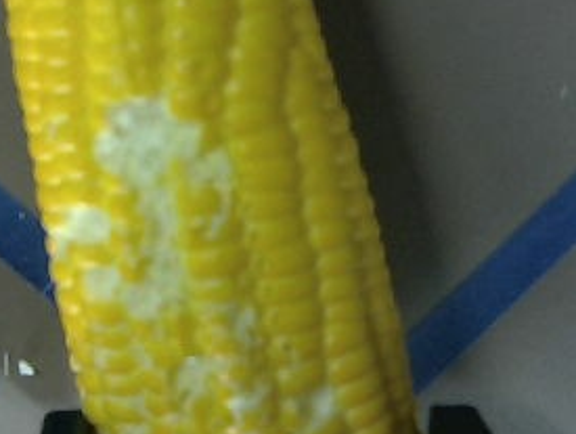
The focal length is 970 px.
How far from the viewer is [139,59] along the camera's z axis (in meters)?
0.12

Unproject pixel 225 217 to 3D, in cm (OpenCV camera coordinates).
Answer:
(-0.8, 0.0, 12.6)

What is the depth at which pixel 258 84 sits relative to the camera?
0.12 meters

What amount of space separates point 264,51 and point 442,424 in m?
0.06

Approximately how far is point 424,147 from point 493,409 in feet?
0.17

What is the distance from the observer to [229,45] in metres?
0.12

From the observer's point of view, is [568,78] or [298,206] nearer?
[298,206]

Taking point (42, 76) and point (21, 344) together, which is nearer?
point (42, 76)

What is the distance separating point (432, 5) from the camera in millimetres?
167

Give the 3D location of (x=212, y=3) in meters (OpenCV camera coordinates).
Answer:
(-0.010, -0.027, 0.122)

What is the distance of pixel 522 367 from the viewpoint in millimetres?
189

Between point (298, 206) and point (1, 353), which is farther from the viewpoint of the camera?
point (1, 353)

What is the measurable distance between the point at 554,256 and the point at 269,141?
3.06 inches

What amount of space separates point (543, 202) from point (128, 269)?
8.5 centimetres

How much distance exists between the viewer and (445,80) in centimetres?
17.1

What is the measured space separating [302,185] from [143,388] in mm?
35

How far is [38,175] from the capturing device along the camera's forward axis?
13.4 centimetres

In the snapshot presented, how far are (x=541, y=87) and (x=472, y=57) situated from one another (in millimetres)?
14

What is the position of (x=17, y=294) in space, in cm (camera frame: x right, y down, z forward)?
(-4.8, 1.4, 17.2)

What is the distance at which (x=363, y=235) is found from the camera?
14.0 cm

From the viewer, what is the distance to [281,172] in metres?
0.13
